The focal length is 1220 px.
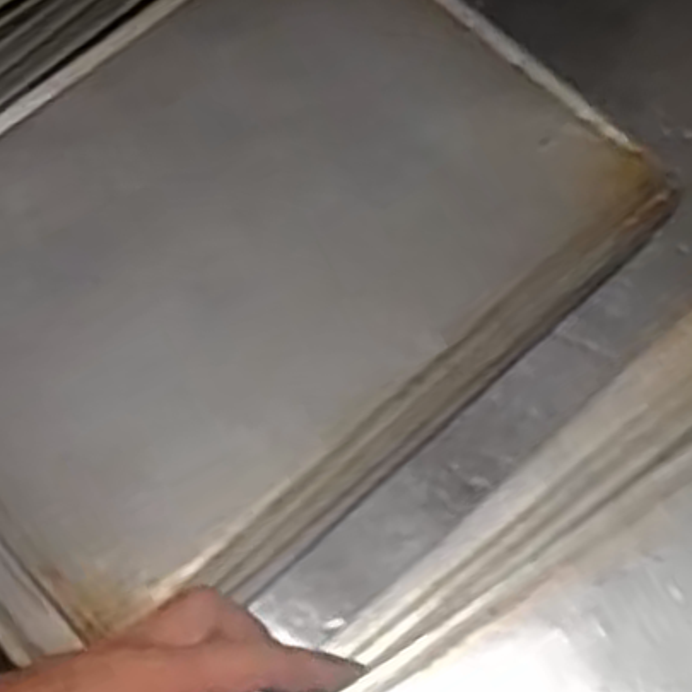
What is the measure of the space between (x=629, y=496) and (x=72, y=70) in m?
0.48

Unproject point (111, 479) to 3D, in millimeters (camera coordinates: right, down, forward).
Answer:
(-133, 75, 687)

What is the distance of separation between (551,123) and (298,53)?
0.17 meters

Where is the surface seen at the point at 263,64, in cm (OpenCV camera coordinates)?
(-5.4, -18.5, 79.9)

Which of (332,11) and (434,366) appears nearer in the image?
(434,366)

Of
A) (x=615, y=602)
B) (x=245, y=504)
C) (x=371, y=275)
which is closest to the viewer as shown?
(x=615, y=602)

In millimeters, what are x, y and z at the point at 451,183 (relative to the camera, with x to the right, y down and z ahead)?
(67, -102, 770)

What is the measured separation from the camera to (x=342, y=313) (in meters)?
0.74

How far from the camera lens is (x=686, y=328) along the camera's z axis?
58.8cm

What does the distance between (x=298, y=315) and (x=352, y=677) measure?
0.29 meters

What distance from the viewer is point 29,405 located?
2.321 ft

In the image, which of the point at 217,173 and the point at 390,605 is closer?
the point at 390,605

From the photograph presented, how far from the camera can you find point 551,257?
750 millimetres

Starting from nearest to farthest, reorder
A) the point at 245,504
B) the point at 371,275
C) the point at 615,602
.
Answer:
the point at 615,602 → the point at 245,504 → the point at 371,275

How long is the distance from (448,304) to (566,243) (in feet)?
0.28

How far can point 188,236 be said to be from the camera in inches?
29.88

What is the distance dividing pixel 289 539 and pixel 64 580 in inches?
5.00

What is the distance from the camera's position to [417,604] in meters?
0.53

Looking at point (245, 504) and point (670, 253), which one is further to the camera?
point (670, 253)

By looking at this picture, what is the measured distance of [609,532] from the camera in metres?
0.53

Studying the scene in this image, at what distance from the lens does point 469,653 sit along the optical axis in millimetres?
509

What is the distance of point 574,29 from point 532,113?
15.2 cm

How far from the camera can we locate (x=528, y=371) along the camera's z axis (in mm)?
771
